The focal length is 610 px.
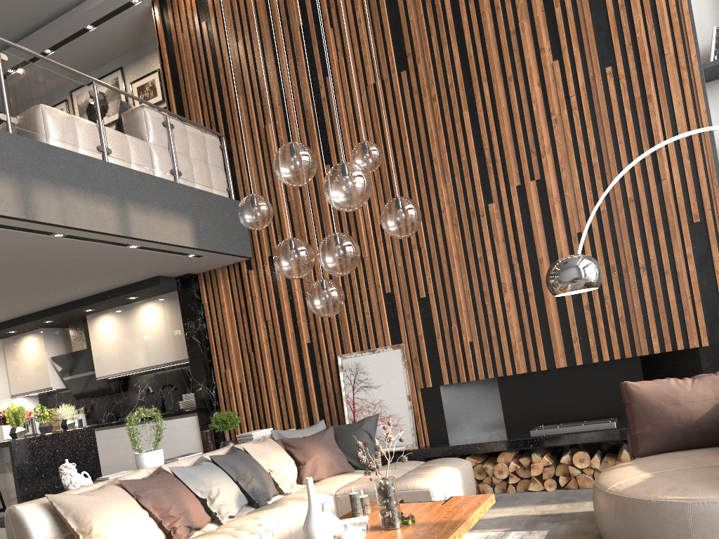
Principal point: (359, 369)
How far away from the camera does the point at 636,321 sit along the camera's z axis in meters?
4.95

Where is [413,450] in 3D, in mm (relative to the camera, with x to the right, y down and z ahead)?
(505, 755, 5698)

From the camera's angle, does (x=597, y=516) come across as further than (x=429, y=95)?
No

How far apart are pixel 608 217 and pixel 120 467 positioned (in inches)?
237

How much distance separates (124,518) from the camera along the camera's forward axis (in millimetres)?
3596

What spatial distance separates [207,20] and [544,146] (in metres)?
4.00

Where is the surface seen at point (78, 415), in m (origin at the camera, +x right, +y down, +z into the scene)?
(-3.83, 0.63, 8.38)

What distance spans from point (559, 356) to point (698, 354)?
1.04 meters

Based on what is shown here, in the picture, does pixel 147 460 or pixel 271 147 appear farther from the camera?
pixel 271 147

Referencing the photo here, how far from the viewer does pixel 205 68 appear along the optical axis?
6659 mm

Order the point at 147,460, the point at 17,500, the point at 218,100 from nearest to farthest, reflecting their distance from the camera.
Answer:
the point at 147,460 → the point at 17,500 → the point at 218,100

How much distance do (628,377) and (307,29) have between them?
455 cm

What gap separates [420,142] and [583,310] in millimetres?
2132

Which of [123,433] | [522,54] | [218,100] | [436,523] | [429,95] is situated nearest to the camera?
[436,523]

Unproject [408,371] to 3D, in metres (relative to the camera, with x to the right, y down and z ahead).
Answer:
(0.46, 0.02, 5.84)

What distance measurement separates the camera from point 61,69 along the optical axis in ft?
26.0

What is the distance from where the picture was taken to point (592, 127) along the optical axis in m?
4.99

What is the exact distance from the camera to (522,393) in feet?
19.2

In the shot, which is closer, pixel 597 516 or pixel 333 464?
pixel 597 516

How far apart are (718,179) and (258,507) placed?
4.34 m

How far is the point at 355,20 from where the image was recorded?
231 inches

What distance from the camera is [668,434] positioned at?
12.8 ft

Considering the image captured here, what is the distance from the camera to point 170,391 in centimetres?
782
